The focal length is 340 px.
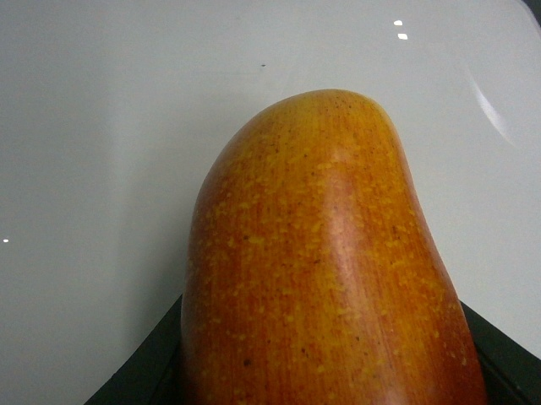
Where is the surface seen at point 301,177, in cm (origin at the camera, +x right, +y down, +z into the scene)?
(0.4, -0.6, 6.2)

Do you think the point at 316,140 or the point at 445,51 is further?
the point at 445,51

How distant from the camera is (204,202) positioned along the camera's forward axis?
0.228ft

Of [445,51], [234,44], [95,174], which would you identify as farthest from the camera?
[445,51]

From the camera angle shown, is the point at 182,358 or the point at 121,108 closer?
the point at 182,358

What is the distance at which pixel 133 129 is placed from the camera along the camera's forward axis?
113 mm

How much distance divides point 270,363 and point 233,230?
23 mm

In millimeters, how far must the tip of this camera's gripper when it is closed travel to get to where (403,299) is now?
44

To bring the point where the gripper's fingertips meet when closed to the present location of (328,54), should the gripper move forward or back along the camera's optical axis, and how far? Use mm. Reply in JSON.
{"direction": "forward", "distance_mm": 43}

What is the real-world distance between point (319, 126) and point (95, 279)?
77mm

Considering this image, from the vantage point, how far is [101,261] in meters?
0.099

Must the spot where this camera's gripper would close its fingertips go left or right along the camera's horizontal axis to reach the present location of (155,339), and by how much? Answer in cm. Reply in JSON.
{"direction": "left", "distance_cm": 3.4}

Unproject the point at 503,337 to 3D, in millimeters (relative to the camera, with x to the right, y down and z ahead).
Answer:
(47, 27, 71)

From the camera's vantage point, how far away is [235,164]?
0.224 ft

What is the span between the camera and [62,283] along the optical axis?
0.312ft

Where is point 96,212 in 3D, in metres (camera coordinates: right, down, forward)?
(-0.055, 0.001, 0.103)

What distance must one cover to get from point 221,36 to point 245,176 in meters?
0.091

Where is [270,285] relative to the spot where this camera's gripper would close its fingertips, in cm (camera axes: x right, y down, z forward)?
(-1.0, -1.0, -4.4)

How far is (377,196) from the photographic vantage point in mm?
64

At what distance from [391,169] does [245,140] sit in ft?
0.101

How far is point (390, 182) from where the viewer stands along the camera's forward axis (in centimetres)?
6.8

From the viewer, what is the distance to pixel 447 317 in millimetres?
62

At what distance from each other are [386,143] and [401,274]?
0.092ft

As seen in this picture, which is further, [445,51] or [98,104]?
[445,51]

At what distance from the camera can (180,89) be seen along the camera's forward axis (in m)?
0.121

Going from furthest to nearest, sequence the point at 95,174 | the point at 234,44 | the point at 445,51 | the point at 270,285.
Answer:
the point at 445,51 > the point at 234,44 > the point at 95,174 > the point at 270,285

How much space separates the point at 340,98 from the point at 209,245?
42 mm
